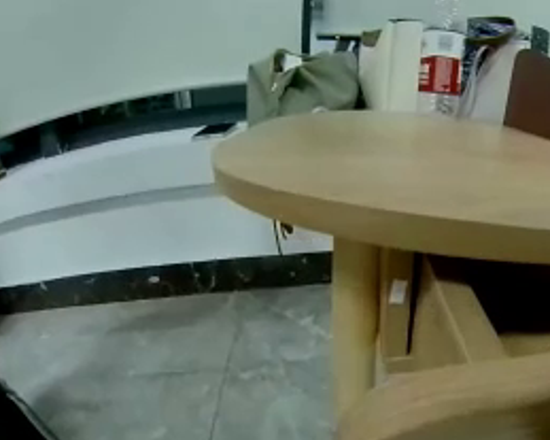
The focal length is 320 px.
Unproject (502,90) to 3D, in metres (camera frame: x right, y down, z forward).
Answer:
(0.426, -0.296, 0.541)

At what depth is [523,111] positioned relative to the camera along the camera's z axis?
1.180 feet

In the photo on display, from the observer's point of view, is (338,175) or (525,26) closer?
(338,175)

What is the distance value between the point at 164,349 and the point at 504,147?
76.6 centimetres

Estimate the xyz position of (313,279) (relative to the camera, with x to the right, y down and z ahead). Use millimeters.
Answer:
(94, 153, 847)

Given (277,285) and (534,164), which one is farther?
(277,285)

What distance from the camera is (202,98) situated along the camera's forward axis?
981 mm

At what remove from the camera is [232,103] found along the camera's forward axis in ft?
3.314

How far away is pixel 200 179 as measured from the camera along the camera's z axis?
0.780 metres

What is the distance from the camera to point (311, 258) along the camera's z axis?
2.712 feet

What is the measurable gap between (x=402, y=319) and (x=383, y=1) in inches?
36.54

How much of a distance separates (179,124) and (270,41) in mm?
372

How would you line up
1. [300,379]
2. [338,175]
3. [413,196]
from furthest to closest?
[300,379], [338,175], [413,196]

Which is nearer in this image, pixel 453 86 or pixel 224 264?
pixel 453 86

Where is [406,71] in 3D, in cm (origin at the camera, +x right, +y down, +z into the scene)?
(24.1, -31.9, 62.1)

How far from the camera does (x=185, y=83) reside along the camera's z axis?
91.6cm

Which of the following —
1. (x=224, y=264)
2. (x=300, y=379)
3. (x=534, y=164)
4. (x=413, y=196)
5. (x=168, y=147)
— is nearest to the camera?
(x=413, y=196)

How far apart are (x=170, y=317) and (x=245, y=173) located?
0.767m

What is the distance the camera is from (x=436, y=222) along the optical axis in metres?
0.099

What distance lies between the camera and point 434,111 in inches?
16.67

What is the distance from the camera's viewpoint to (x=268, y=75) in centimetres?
69.0

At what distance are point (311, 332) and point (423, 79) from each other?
54.4 cm

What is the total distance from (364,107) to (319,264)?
1.306 ft
